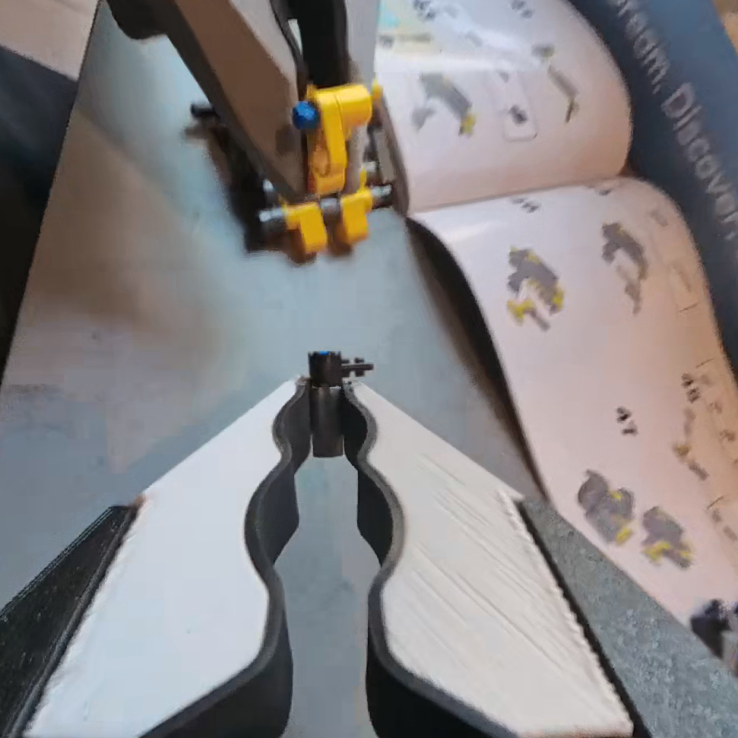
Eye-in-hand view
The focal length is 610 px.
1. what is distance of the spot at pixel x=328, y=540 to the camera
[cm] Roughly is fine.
17
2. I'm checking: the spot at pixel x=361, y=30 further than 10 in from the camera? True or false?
False.
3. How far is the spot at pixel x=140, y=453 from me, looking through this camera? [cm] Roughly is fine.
15
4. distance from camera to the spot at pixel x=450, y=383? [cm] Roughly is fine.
21
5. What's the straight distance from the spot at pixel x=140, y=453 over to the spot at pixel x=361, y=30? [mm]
109
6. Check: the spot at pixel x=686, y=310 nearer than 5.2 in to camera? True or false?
False.
